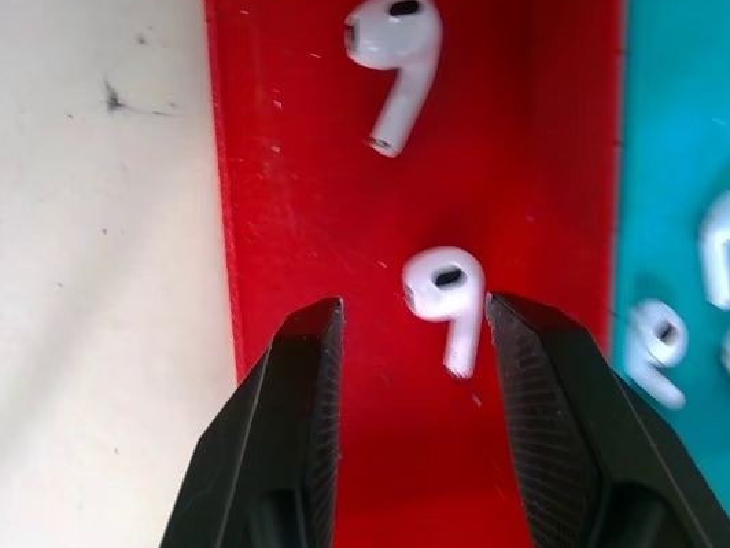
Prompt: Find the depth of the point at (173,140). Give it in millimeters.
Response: 136

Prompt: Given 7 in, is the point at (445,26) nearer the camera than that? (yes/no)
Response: Yes.

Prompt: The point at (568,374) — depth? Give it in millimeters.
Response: 67

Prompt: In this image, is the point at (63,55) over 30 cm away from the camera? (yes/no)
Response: No.

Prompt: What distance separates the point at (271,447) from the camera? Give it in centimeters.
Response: 6.3

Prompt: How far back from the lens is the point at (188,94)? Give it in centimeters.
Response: 13.4

